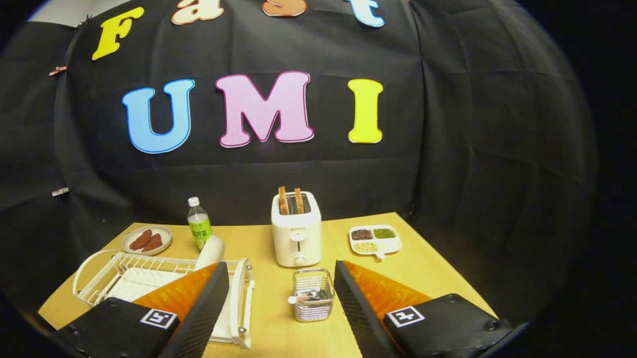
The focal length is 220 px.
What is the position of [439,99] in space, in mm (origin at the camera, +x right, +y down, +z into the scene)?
(593, -419, 863)

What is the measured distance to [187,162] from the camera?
706 mm

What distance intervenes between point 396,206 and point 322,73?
2.507ft

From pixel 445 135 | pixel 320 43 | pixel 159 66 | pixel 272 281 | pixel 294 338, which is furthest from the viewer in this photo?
pixel 445 135

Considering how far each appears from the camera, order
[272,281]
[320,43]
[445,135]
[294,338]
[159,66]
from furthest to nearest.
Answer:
[445,135], [320,43], [159,66], [272,281], [294,338]

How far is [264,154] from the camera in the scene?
2.558 ft

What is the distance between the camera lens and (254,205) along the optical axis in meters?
0.819

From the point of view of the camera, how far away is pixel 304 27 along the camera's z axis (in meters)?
0.699

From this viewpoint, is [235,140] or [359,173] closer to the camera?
[235,140]

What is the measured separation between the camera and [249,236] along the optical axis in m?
0.697

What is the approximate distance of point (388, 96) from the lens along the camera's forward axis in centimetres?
87.0

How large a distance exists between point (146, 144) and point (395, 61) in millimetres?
1155

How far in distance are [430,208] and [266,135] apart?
0.848m

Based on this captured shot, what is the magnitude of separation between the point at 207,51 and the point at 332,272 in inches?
37.61

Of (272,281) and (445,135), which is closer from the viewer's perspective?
(272,281)

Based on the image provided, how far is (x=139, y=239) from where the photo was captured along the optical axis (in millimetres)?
538

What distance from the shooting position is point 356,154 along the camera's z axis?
2.910ft

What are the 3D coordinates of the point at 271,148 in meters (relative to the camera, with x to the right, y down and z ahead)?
(-0.171, -0.128, 0.782)

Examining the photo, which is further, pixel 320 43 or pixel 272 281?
pixel 320 43

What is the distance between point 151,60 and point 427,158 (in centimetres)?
133.4

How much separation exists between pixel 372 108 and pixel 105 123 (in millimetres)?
1154

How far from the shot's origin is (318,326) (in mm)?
335

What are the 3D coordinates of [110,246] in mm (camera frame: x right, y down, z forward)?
(-706, 283, 461)
